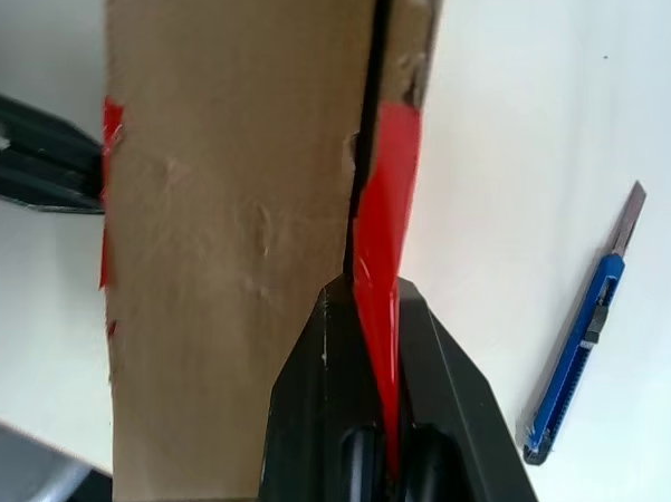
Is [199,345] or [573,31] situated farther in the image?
[573,31]

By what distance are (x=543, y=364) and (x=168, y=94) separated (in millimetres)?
223

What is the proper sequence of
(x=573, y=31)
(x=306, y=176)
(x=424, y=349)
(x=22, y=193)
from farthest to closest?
1. (x=573, y=31)
2. (x=22, y=193)
3. (x=306, y=176)
4. (x=424, y=349)

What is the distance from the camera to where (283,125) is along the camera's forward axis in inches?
3.65

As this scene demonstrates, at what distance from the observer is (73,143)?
14.9 cm

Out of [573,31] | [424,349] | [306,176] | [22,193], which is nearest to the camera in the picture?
[424,349]

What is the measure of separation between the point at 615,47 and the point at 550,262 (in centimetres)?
11.1

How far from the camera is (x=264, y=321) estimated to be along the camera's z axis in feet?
0.333

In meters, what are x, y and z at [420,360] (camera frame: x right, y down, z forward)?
(0.012, 0.016, 0.063)

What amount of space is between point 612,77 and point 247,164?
209 millimetres

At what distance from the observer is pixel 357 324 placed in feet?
0.227

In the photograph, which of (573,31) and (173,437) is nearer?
(173,437)

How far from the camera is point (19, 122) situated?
5.64 inches

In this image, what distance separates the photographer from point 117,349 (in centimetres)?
10.9

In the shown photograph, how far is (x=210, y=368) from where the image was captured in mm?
107

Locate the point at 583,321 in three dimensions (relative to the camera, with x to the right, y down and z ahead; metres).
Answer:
(0.131, 0.038, 0.230)

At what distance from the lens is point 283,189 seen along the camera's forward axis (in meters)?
0.095

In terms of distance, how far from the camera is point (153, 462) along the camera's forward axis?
0.109 metres

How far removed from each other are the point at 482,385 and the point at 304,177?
5.3 cm

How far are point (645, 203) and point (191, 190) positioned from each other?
0.236m

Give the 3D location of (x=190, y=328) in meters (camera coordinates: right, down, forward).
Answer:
(-0.035, 0.019, 0.107)

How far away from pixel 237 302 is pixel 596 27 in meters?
0.220
